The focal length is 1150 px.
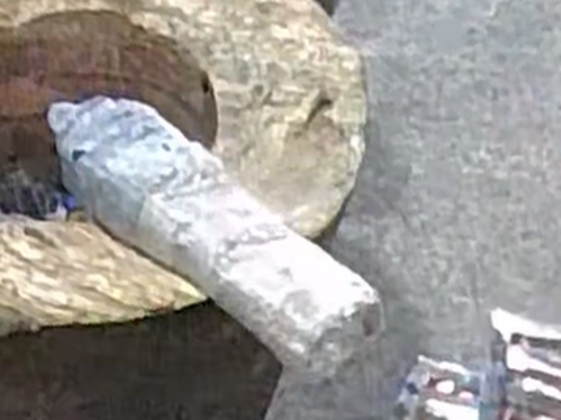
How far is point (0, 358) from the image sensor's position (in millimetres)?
758

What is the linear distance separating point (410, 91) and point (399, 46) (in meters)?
0.134

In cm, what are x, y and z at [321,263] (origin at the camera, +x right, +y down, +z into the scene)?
(2.6, 3.5, 75.7)

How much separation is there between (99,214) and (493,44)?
1.021m

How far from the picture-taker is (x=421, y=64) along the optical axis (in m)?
1.713

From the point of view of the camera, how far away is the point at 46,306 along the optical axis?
29.92 inches

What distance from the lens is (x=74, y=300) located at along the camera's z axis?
2.508ft

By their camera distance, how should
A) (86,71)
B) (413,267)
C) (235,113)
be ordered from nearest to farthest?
1. (235,113)
2. (86,71)
3. (413,267)

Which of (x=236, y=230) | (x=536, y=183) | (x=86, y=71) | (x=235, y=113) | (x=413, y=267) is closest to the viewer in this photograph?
(x=236, y=230)

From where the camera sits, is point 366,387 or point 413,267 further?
point 413,267

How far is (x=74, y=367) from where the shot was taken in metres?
0.772

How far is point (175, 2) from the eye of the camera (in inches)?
43.63

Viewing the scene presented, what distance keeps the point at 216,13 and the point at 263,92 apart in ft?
0.435

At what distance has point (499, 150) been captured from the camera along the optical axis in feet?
5.162

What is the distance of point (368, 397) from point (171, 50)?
42.0cm

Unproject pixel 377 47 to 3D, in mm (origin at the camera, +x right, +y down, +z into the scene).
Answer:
(144, -243, 1737)

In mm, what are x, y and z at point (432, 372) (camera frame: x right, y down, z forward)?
(104, 112, 797)

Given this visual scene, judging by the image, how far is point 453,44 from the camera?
69.48 inches

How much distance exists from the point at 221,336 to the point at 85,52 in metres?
0.460

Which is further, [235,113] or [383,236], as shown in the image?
[383,236]

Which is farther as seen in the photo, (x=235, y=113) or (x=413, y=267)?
(x=413, y=267)

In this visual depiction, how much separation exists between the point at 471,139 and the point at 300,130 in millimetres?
661

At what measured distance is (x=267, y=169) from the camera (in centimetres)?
96.5
